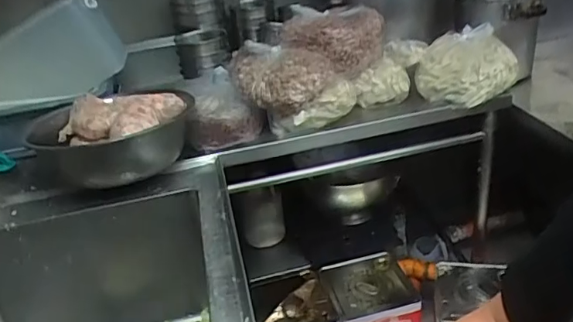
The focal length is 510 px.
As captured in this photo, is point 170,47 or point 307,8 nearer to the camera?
point 307,8

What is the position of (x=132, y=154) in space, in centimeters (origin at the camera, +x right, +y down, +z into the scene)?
(-31.6, -1.4, 105.6)

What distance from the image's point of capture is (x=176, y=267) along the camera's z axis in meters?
1.272

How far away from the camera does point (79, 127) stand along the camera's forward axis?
3.827ft

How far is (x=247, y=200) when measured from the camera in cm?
153.0

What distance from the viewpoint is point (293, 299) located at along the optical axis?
143.0 cm

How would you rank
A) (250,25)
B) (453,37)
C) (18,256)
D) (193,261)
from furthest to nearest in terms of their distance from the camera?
(250,25) > (453,37) > (193,261) > (18,256)

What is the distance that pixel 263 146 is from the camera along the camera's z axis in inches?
49.18

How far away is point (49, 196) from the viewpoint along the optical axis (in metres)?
1.163

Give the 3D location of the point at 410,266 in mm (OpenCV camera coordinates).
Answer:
(391, 331, 1610)

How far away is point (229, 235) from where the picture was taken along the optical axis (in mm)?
928

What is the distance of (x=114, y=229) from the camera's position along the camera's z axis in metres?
1.149

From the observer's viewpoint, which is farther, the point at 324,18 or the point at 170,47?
the point at 170,47

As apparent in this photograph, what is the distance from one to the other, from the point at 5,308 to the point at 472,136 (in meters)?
1.226

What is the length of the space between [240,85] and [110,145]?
37.6cm

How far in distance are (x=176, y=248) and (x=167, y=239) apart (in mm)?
41

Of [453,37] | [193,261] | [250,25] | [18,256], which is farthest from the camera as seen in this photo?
[250,25]

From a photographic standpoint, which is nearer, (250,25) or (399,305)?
(399,305)

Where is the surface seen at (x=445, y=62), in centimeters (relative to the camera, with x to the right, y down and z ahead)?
(42.4, -26.4, 136.8)

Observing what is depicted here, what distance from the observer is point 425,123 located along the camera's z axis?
4.313 feet

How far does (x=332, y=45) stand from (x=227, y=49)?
342 millimetres

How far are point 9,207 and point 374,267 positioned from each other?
38.99 inches

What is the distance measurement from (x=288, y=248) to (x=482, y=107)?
2.582ft
